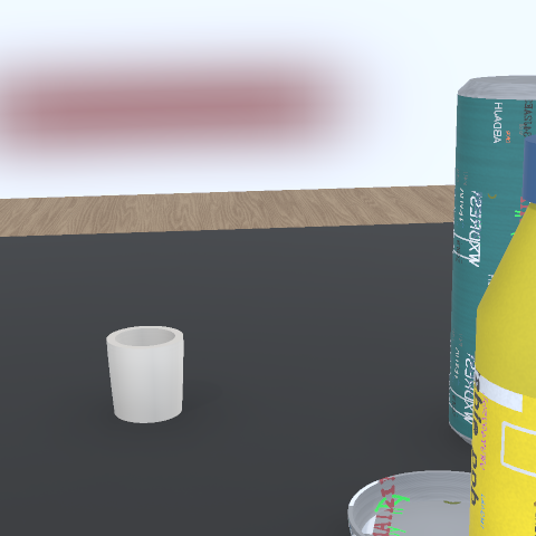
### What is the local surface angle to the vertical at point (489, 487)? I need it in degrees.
0 degrees

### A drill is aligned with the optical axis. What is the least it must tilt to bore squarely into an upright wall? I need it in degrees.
14 degrees

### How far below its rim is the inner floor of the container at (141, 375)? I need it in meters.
0.026 m

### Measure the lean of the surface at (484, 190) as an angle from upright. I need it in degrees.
0 degrees

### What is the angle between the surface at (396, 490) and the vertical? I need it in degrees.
14 degrees

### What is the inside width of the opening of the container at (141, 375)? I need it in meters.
0.025 m

